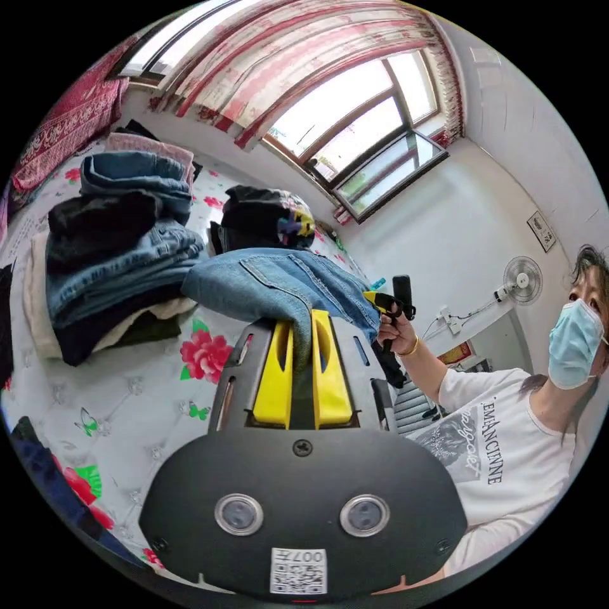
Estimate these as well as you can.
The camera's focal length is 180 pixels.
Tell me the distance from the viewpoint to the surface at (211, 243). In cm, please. 64 centimetres
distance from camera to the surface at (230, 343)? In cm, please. 55 centimetres
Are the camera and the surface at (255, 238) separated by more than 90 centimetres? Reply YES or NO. NO
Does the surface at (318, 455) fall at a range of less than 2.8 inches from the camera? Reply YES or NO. YES
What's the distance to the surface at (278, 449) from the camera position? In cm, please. 5 centimetres
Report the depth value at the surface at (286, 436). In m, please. 0.05 metres
